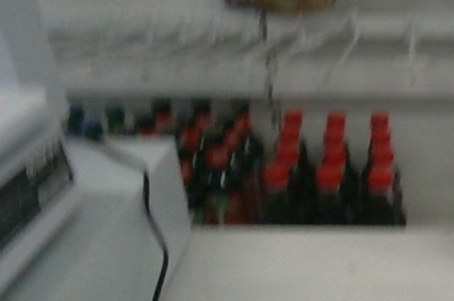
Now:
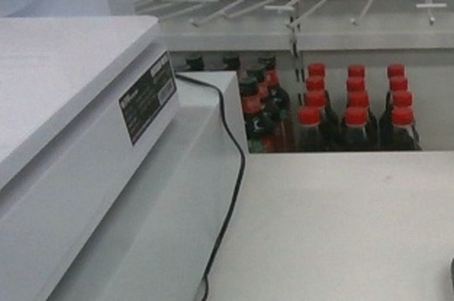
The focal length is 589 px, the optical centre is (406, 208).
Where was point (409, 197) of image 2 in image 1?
[375, 294]
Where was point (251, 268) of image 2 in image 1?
out of view
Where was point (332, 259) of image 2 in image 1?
out of view
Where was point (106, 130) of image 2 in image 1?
out of view
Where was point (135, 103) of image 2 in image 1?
out of view
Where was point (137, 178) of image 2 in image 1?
out of view
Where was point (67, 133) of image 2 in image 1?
out of view
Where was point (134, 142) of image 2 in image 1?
out of view
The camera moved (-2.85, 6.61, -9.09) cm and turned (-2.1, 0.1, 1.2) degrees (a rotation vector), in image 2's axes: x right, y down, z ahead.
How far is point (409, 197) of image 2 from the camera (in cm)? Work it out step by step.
Match in image 1: (375, 294)
Lens distortion: small
Without the rotation = (375, 294) rotated by (2.1, -0.1, -1.2) degrees = (376, 273)
Disparity in y = 273 − 197 = 76 px
Pixels from centre = 273 − 208 = 65 px
Depth = (focal length × move down − pixels from centre × move ahead) / disparity = (589 × 6.61 − 65 × (-9.09)) / 76 = (3893.29 − (-590.85)) / 76 = 4484.14 / 76 = 59.0 cm
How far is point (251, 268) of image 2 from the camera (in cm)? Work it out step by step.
Match in image 1: out of view, so can't triangulate
Depth ≈ 49.1 cm
